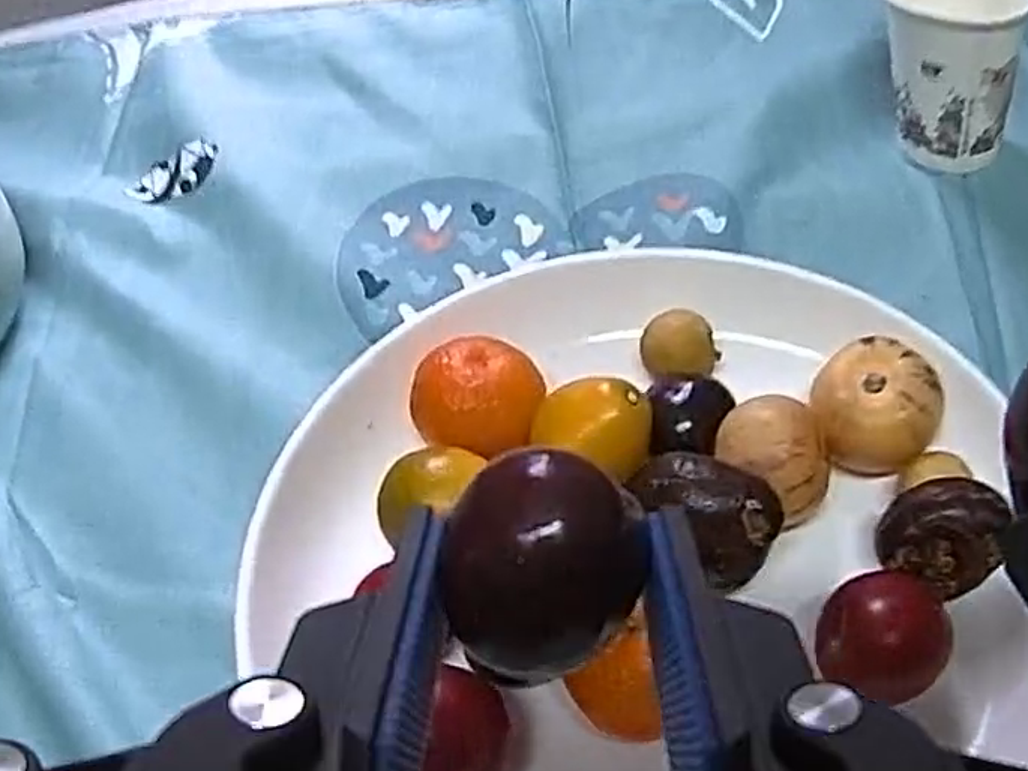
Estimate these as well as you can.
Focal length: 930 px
Suppose the frame gets spun around a half turn. Would the dark plum then be to the left or right of the paper cup?
Answer: right
Suppose a robot drags the paper cup a little to the left. Relative to the image, is that toward the centre or away from the centre?
Answer: toward the centre
If they were matching objects, which would take up fewer pixels in this wrist-camera shot, the paper cup or the dark plum?
Answer: the paper cup
Could a hand that only just wraps around the paper cup manage to wrap around the dark plum?
Answer: yes
